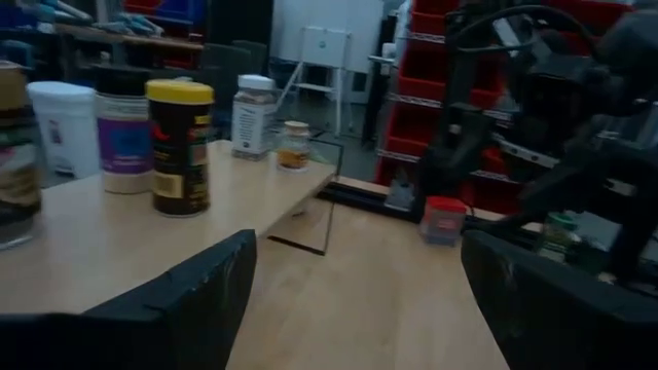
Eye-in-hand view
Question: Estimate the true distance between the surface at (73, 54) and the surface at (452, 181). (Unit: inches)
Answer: 162.0 inches

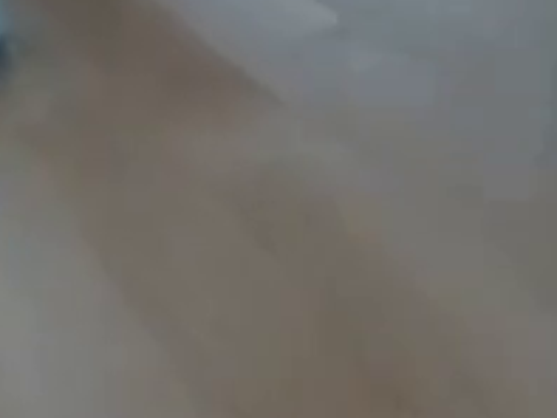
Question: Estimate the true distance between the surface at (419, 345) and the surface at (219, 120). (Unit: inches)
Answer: 5.0 inches

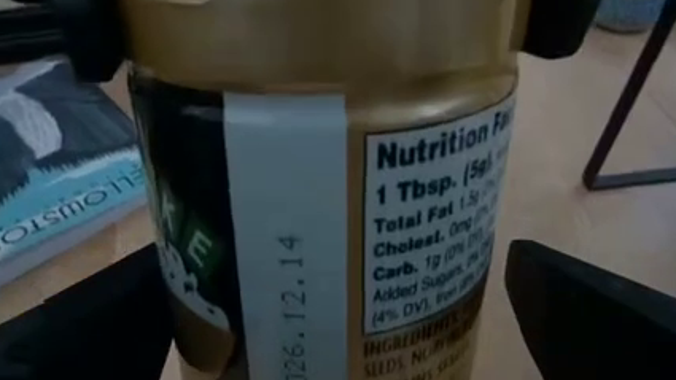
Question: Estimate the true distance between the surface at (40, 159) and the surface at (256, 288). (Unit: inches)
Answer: 14.1 inches

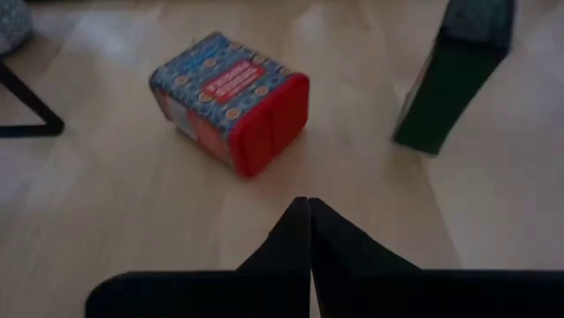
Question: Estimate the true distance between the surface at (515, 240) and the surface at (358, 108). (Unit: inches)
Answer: 5.0 inches

